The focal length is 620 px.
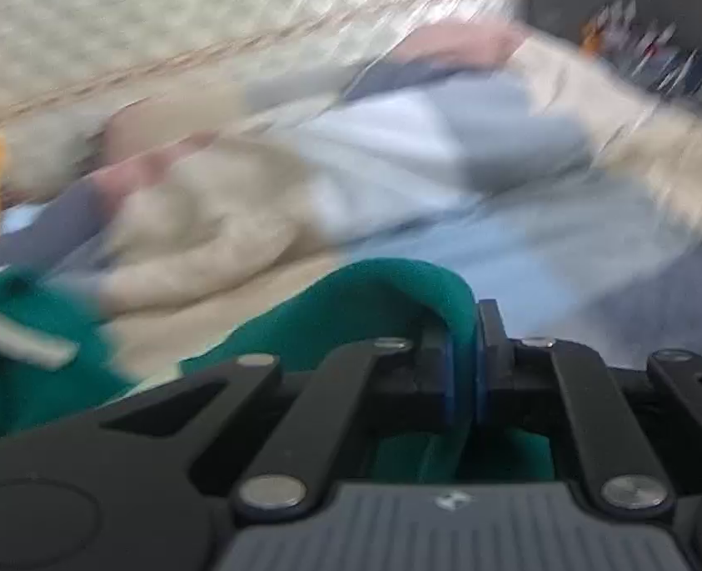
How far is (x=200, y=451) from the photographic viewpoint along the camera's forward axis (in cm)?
7.0

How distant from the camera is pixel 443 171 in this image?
618 mm

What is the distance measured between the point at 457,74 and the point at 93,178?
1.470ft

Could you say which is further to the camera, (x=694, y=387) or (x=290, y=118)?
(x=290, y=118)

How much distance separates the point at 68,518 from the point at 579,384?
67 millimetres

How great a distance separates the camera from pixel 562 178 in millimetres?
644

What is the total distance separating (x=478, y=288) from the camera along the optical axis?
0.54m

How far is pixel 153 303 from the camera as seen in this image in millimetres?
582

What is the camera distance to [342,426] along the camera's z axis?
7.6 cm

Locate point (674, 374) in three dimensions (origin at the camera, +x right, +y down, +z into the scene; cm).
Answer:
(4.5, 1.5, 8.0)

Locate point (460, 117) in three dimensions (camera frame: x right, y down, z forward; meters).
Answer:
(0.116, -0.178, 0.629)

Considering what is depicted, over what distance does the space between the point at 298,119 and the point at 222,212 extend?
0.13 m

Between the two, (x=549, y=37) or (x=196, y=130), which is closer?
(x=196, y=130)

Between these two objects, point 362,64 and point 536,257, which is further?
point 362,64

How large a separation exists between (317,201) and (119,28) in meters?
0.53

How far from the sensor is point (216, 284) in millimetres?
589

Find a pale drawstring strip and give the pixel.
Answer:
(3, 330)

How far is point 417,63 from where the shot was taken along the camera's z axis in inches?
29.13
